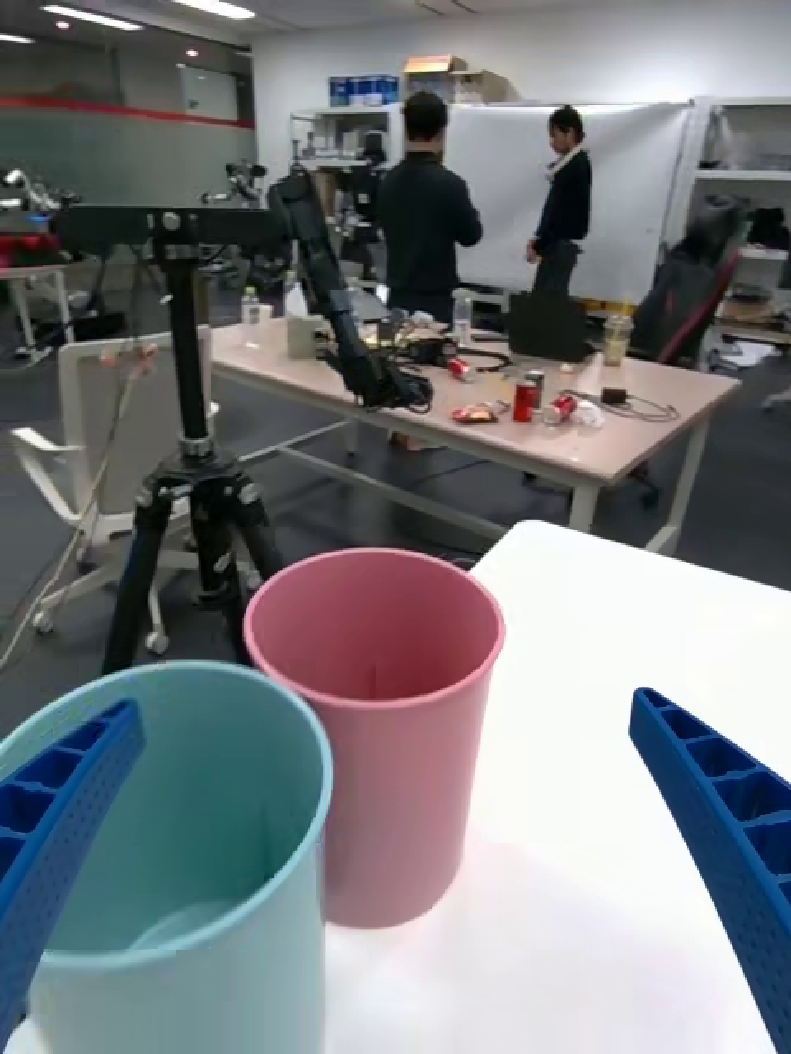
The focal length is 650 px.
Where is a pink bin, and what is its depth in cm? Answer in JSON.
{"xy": [378, 727], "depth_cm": 35.0}
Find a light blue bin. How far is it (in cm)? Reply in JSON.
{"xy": [183, 891], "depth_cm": 42.5}
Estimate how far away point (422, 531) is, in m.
2.657
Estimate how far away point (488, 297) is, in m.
6.060
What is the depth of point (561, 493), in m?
3.015
